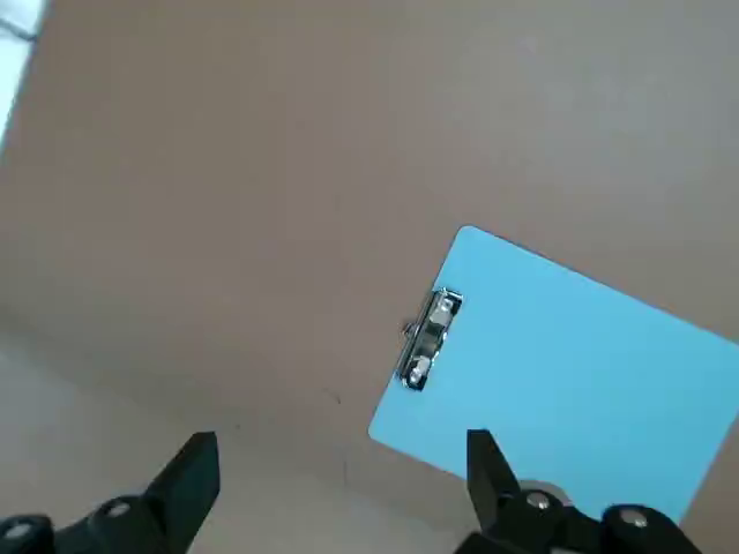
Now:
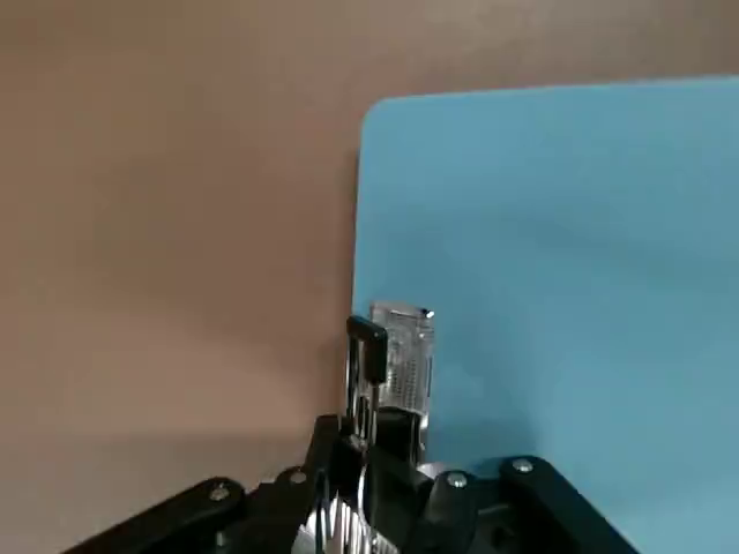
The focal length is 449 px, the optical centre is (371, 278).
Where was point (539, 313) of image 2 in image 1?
[481, 345]
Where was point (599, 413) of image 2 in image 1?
[487, 388]
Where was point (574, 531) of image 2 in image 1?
on the gripper
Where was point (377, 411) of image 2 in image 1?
moved
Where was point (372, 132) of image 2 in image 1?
[450, 257]
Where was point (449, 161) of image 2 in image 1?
[472, 279]
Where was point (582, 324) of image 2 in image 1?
[494, 355]
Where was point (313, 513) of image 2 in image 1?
on the gripper
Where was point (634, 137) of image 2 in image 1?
[537, 299]
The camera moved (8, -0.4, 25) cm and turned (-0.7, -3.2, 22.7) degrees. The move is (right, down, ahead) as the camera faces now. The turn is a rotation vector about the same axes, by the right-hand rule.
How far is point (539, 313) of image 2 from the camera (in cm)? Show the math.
In image 1: (481, 345)
Lens distortion: small
Corrected for the turn = (481, 345) rotated by (0.7, 3.2, -22.7) degrees = (524, 287)
Shift in y = 287 − 313 = -26 px
Pixels from centre = 287 − 278 = 9 px
Depth = (focal length × move down − pixels from centre × move ahead) ÷ shift = (449 × (-0.4) − 9 × 25) ÷ (-26) = (-179.6 − 225) ÷ (-26) = -404.6 ÷ (-26) = 15.6 cm
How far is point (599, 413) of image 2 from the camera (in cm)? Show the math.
In image 1: (487, 388)
Lens distortion: small
Corrected for the turn = (487, 388) rotated by (0.7, 3.2, -22.7) degrees = (546, 325)
Shift in y = 325 − 413 = -88 px
Pixels from centre = 325 − 278 = 47 px
Depth = (focal length × move down − pixels from centre × move ahead) ÷ shift = (449 × (-0.4) − 47 × 25) ÷ (-88) = (-179.6 − 1175) ÷ (-88) = -1354.6 ÷ (-88) = 15.4 cm
